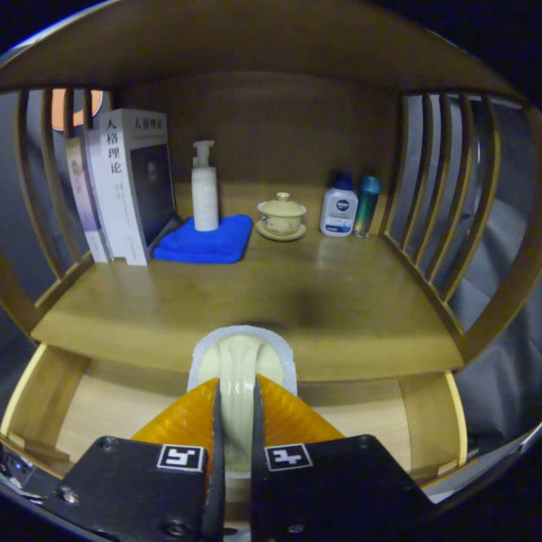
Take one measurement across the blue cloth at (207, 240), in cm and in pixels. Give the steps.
True size ≈ 14.1 cm
Endpoints: (160, 243), (248, 238)
Size in the image = √((248 - 160)² + (243 - 238)²) = 88 px
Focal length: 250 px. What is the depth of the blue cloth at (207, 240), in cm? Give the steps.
Depth = focal length × true size / size in the image = 250 × 14.1 / 88 = 40.1 cm
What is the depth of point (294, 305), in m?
0.28
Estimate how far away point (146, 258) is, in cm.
35.6
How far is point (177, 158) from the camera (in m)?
0.40
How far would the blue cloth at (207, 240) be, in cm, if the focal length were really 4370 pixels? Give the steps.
Depth = focal length × true size / size in the image = 4370 × 14.1 / 88 = 700.2 cm
